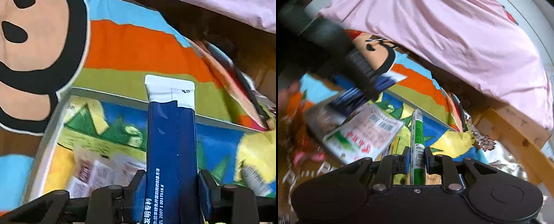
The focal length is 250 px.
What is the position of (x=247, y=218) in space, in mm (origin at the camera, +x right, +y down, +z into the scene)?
(35, 35, 72)

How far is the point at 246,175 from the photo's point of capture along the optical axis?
323mm

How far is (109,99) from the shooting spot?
1.098ft

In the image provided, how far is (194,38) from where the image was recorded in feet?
1.923

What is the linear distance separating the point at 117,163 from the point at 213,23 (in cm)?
67.9

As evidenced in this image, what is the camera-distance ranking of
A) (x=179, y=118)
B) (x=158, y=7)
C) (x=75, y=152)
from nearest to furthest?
(x=179, y=118) < (x=75, y=152) < (x=158, y=7)

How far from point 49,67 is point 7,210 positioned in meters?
0.195

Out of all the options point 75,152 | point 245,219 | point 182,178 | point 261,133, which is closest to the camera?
point 245,219

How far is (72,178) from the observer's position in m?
0.227

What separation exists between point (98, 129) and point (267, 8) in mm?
450

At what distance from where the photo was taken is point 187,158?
149 millimetres

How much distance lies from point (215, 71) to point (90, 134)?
0.948 feet

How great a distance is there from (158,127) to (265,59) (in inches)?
22.14

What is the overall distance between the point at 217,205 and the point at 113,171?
0.162 metres

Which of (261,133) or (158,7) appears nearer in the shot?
(261,133)

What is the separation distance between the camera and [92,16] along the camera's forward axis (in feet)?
1.267

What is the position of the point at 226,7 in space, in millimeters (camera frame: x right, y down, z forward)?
(179, -221, 473)

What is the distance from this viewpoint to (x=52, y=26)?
34.9 centimetres

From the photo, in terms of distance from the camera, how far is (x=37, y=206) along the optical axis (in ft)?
0.283

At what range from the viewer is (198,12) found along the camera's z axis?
0.733 meters

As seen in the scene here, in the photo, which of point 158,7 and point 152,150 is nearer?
point 152,150

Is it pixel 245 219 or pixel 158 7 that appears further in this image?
pixel 158 7

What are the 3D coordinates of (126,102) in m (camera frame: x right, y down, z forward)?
(-0.015, -0.012, 0.340)
